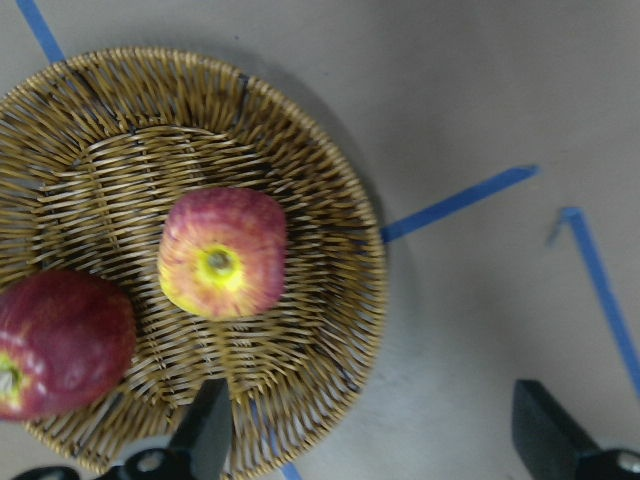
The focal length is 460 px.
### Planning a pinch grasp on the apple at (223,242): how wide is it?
0.058 m wide.

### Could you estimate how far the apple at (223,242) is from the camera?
It's roughly 0.203 m from the lens.

